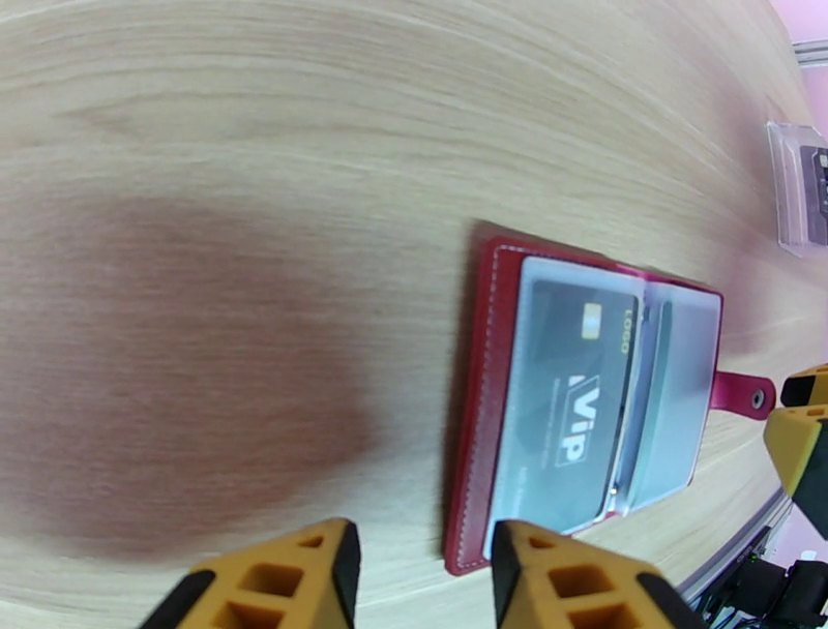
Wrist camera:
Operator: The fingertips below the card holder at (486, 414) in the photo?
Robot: Yes.
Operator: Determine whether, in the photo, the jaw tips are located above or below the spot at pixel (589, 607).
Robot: The jaw tips appear above the spot at pixel (589, 607) in the photo.
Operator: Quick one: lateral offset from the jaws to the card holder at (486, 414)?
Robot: It comes to 17 mm right.
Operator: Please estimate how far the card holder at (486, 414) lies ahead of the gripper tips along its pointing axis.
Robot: Still 35 mm.
